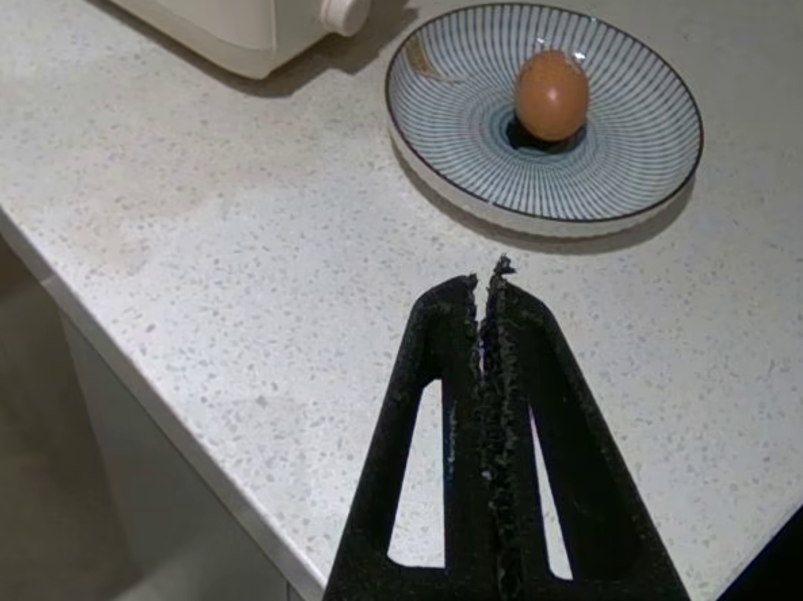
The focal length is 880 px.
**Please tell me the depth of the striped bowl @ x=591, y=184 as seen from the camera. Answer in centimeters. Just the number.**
49.1

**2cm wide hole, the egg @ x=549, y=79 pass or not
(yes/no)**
No.

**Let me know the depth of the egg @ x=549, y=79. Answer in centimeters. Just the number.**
47.9

